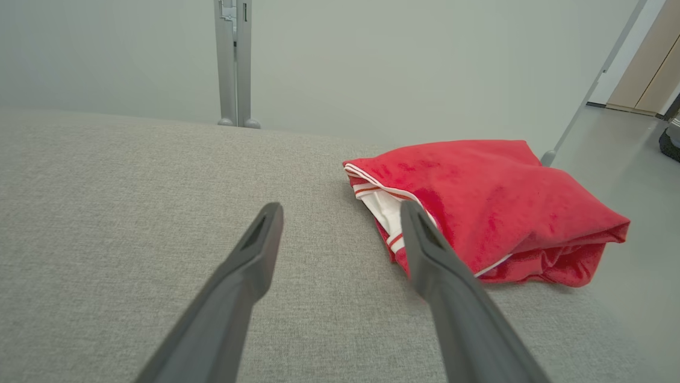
From where the camera stands, is the point at (x=35, y=6) or the point at (x=285, y=151) closer? Reply in plain English.
Answer: The point at (x=285, y=151), I think.
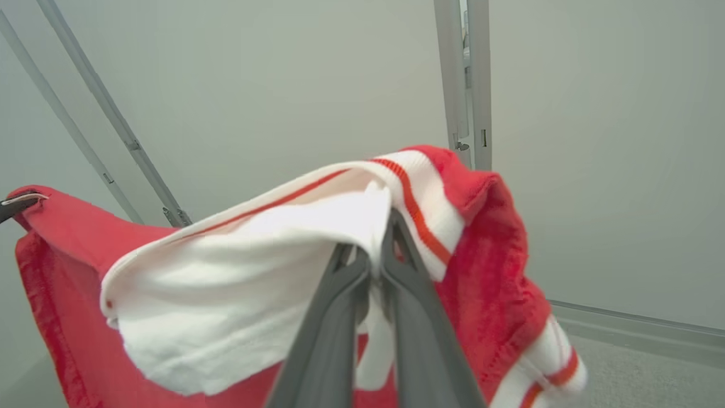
From where the camera stands, is the point at (x=721, y=219) or the point at (x=172, y=203) closer? Reply in plain English.
Answer: The point at (x=721, y=219), I think.
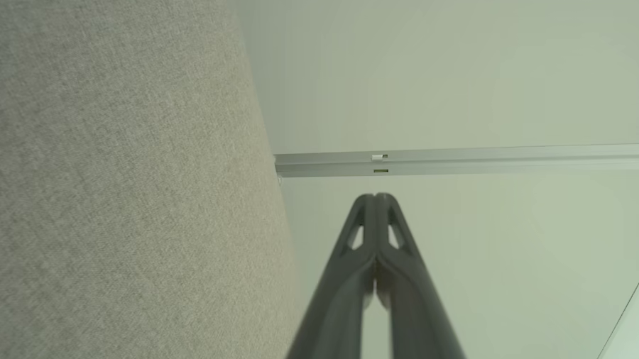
From where the camera stands, is the point at (x=189, y=55) or the point at (x=430, y=46) closer? Reply in plain English.
Answer: The point at (x=189, y=55), I think.
